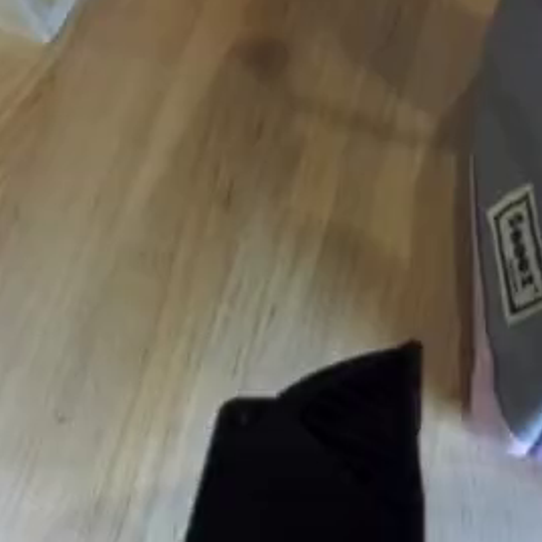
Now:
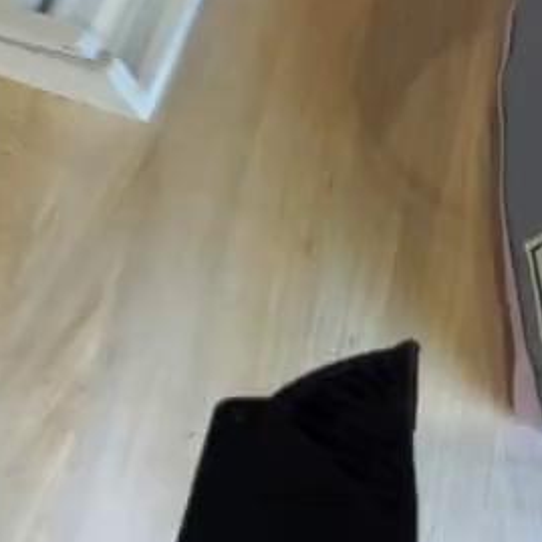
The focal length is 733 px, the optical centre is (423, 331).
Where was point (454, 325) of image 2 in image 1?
[392, 298]
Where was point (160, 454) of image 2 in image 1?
[22, 439]
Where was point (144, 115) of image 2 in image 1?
[44, 35]
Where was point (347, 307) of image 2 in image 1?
[268, 275]
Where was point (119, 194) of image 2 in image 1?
[0, 128]
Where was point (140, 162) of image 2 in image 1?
[29, 93]
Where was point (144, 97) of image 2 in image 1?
[46, 13]
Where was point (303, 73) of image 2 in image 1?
[234, 12]
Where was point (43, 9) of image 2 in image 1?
out of view
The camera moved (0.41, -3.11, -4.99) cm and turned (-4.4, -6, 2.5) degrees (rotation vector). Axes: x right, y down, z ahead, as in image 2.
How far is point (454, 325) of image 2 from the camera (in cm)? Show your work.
In image 1: (392, 298)
Lens distortion: small
With the camera's turn undone = (392, 298) rotated by (4.4, 6, -2.5) degrees = (466, 241)
Parallax in y = 241 - 325 = -84 px
Pixels from centre = 241 - 331 = -90 px
Depth = (focal length * move down - pixels from centre * move ahead) / parallax = (733 * (-3.11) - (-90) * (-4.99)) / (-84) = (-2279.63 - 449.1) / (-84) = -2728.73 / (-84) = 32.5 cm
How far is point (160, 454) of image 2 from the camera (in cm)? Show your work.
In image 1: (22, 439)
Lens distortion: small
With the camera's turn undone = (22, 439) rotated by (4.4, 6, -2.5) degrees = (123, 393)
Parallax in y = 393 - 454 = -61 px
Pixels from centre = 393 - 331 = 62 px
Depth = (focal length * move down - pixels from centre * move ahead) / parallax = (733 * (-3.11) - 62 * (-4.99)) / (-61) = (-2279.63 - (-309.38)) / (-61) = -1970.25 / (-61) = 32.3 cm
